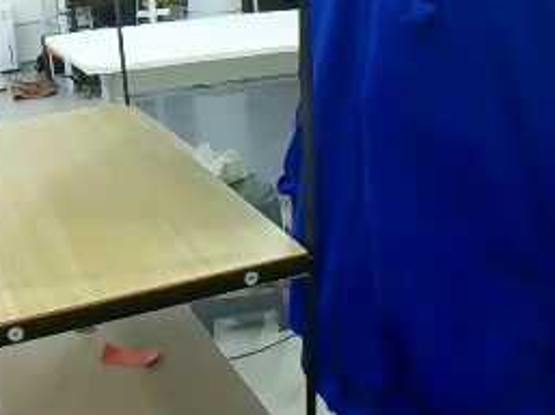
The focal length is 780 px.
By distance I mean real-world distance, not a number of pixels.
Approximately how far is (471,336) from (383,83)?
7.39 inches

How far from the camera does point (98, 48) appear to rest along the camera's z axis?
82.10 inches

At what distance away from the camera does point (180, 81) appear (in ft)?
6.209

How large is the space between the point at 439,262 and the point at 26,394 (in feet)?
1.090

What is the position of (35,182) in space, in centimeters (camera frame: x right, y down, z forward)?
(-17.9, -2.0, 55.7)

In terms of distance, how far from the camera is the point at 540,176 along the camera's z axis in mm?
472

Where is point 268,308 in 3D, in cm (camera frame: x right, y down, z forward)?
(-2.5, 30.8, 237.1)

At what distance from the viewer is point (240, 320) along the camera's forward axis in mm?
2359

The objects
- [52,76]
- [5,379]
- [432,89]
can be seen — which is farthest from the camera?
[52,76]

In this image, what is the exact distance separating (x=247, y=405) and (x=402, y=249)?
163 millimetres

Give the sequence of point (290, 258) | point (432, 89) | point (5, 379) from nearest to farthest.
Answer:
point (290, 258) → point (432, 89) → point (5, 379)

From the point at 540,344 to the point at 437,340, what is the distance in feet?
0.252

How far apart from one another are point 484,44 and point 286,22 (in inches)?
77.18

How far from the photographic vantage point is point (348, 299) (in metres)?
0.625

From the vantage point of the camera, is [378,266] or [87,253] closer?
[87,253]

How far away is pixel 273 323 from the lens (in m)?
2.380

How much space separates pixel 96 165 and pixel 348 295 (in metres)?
0.226

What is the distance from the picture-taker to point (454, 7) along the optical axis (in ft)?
1.534

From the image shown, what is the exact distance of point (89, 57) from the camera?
6.477 feet

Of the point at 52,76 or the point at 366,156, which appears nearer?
the point at 366,156

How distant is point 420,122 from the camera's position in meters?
0.506

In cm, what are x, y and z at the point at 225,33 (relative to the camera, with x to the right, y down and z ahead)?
(-14.4, -50.0, 218.8)

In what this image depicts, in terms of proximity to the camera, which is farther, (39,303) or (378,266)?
(378,266)
